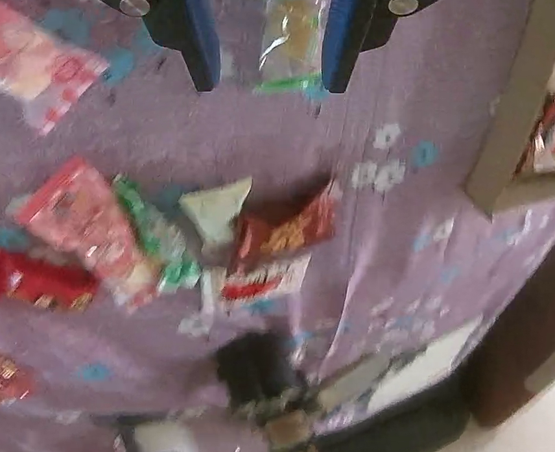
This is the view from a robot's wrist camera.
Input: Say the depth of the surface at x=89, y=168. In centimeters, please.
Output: About 16.5 centimeters.
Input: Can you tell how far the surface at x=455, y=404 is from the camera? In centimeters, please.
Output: Its depth is about 151.8 centimeters.
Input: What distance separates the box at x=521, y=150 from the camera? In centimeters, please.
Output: 24.0 centimeters from the camera.
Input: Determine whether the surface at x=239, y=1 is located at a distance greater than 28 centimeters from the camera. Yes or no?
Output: no
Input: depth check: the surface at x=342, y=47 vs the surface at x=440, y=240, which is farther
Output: My answer is the surface at x=440, y=240.
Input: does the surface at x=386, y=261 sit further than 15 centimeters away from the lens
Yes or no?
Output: yes
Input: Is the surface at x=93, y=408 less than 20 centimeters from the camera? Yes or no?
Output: no
